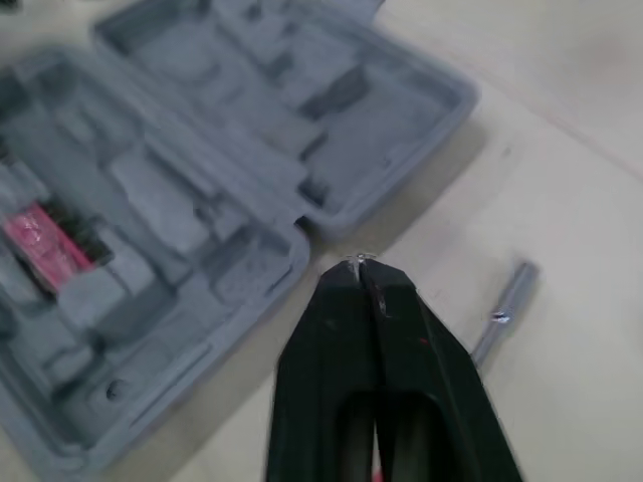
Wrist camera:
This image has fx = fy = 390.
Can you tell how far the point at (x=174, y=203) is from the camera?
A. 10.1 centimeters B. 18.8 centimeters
B. 18.8 centimeters
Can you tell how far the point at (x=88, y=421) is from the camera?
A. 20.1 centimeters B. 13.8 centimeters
B. 13.8 centimeters
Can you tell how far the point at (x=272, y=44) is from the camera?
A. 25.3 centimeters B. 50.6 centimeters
A. 25.3 centimeters
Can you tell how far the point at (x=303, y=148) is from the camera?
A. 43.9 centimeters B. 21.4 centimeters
B. 21.4 centimeters
